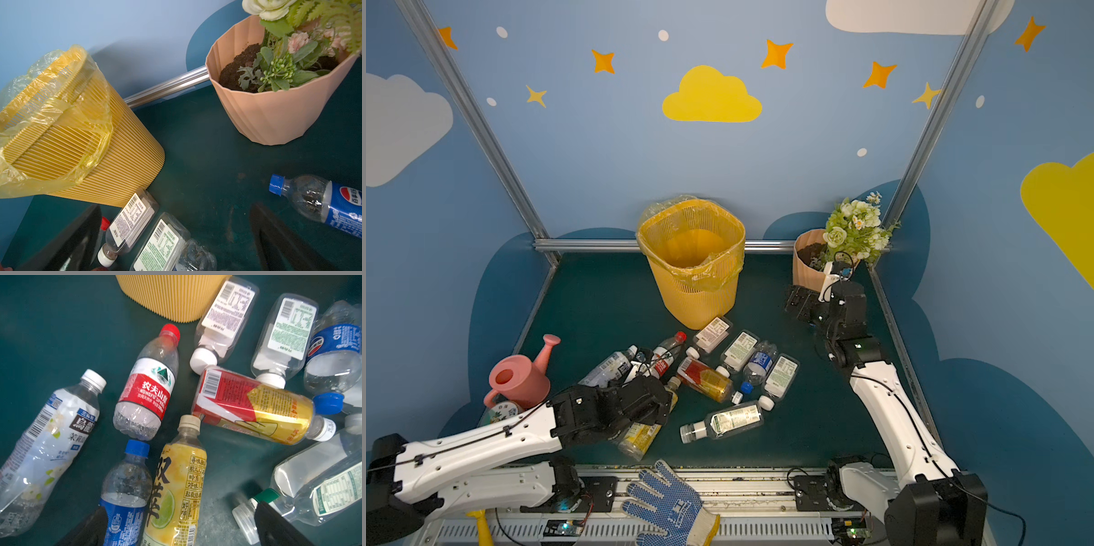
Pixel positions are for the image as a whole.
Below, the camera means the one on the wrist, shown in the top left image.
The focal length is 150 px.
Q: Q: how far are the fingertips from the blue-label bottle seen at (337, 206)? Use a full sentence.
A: Distance from the claw tips to the blue-label bottle seen at (337, 206) is estimated at 247 mm.
